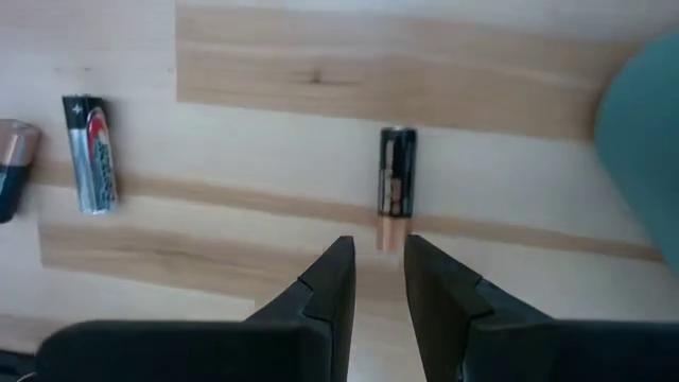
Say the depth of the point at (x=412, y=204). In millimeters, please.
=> 140 millimetres
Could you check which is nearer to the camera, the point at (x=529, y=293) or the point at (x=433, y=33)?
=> the point at (x=433, y=33)
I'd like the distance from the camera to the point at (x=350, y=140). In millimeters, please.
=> 141 millimetres
